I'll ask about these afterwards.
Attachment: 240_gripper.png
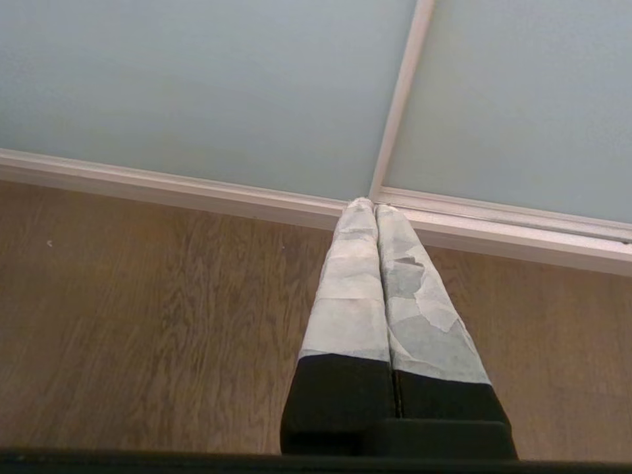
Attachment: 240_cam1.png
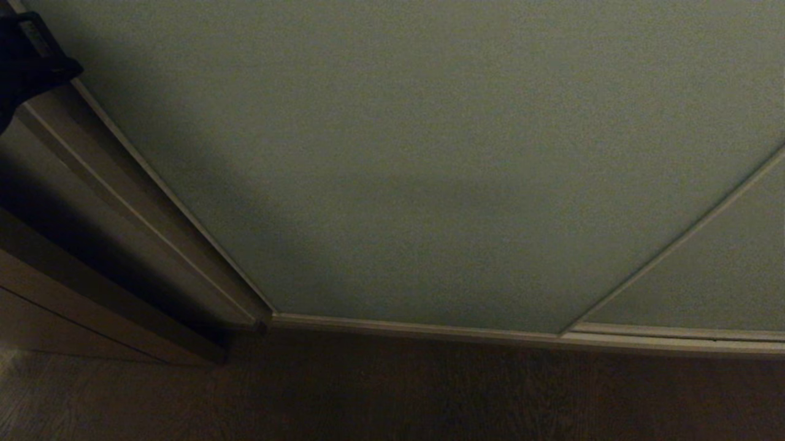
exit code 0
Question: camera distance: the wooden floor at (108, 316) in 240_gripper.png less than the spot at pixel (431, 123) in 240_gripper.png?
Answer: no

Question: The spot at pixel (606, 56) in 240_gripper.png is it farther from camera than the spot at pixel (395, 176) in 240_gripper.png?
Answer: no

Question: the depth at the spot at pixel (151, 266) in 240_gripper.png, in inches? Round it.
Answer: approx. 29 in

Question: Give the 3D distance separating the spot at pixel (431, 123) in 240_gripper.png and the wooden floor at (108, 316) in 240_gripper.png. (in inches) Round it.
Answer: approx. 22 in

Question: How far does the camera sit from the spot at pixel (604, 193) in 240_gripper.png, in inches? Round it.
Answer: approx. 22 in

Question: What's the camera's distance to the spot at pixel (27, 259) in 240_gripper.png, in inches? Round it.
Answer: approx. 29 in

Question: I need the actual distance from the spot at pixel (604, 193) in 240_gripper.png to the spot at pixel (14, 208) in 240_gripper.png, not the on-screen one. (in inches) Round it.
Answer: approx. 37 in

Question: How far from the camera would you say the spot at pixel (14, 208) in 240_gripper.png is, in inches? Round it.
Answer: approx. 30 in

